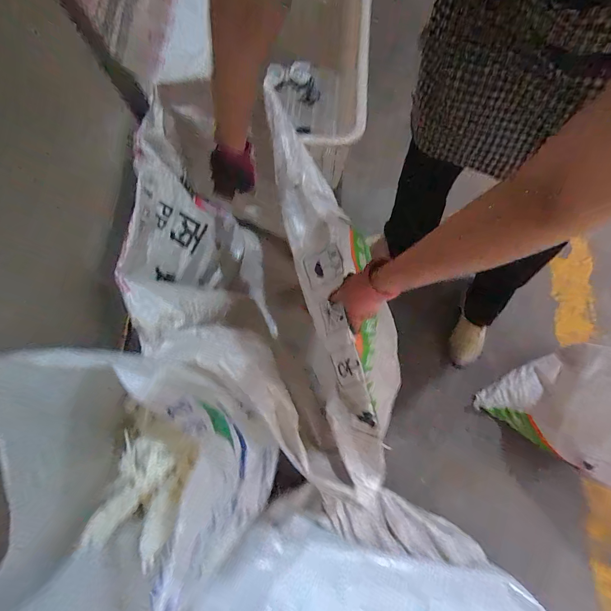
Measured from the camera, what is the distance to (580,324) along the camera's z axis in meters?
1.005

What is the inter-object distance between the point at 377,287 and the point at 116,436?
0.595 metres

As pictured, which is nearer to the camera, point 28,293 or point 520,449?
point 28,293

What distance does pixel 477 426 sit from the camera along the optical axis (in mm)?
954

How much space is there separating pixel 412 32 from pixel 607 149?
40.49 inches

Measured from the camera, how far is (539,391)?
826mm

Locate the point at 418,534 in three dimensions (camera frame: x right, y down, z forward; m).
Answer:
(0.279, 0.564, 0.808)

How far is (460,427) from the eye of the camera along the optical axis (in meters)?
0.969

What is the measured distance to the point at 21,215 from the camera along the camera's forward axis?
1.410 feet

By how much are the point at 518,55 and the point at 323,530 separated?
0.971m

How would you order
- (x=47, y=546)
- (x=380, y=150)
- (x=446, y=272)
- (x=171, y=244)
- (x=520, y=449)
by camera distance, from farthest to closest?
1. (x=380, y=150)
2. (x=520, y=449)
3. (x=171, y=244)
4. (x=47, y=546)
5. (x=446, y=272)

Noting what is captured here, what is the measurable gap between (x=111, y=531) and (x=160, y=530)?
7.8cm

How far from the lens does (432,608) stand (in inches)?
27.41

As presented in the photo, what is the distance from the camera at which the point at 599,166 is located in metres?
0.260

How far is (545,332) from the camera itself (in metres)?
0.998

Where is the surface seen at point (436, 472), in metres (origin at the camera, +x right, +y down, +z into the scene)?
(0.374, 0.477, 0.935)

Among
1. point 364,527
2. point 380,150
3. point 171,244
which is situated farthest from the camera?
point 380,150

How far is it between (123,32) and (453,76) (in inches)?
35.89

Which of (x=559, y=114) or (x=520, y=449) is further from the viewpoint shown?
(x=520, y=449)

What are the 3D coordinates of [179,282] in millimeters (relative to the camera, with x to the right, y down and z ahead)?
(-289, -53, 752)

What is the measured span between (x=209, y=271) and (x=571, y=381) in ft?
3.049

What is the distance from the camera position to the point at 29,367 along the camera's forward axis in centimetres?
42.4

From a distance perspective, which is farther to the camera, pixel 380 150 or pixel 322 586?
pixel 380 150
